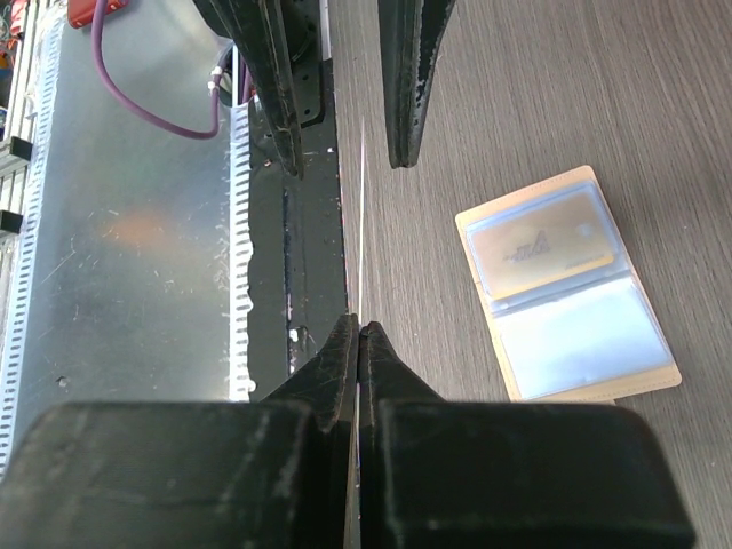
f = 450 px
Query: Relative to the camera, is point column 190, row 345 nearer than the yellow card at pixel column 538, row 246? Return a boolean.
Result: false
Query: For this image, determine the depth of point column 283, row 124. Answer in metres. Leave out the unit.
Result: 0.121
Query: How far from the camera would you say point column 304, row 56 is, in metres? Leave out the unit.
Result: 0.454
